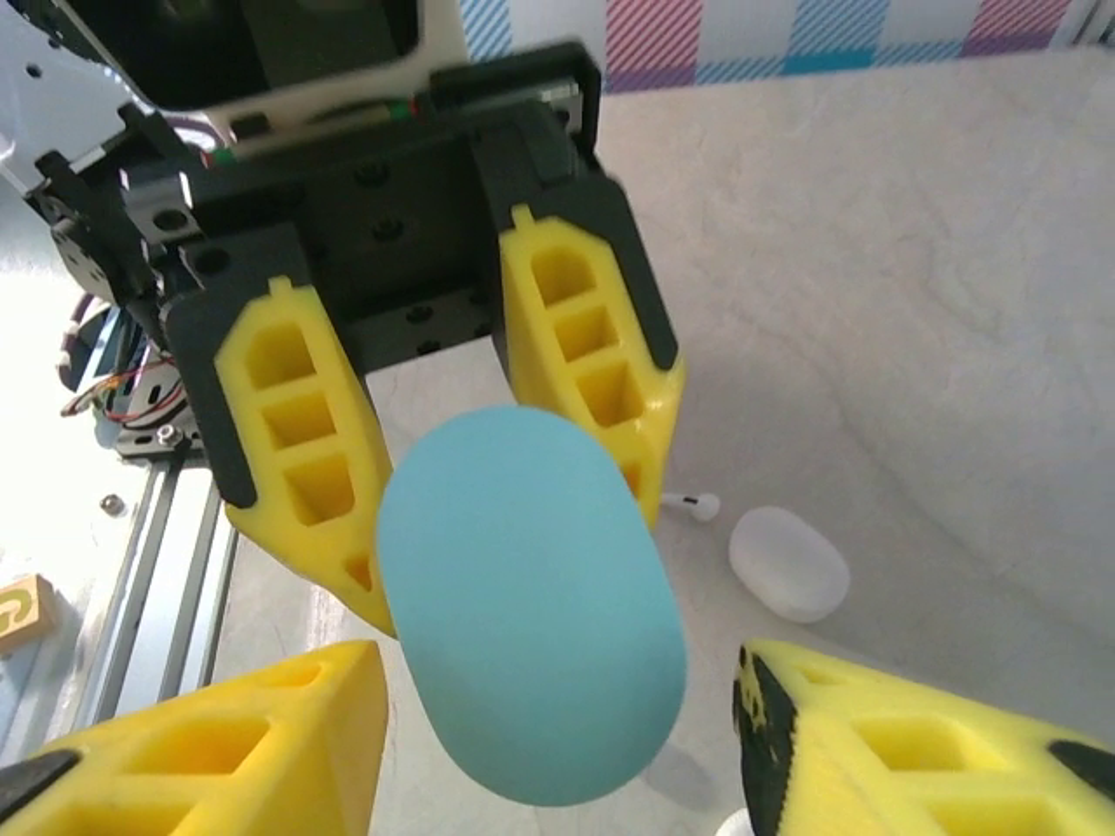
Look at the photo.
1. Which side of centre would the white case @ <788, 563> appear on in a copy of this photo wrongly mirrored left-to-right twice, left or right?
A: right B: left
A
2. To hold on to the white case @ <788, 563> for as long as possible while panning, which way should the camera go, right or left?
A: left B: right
B
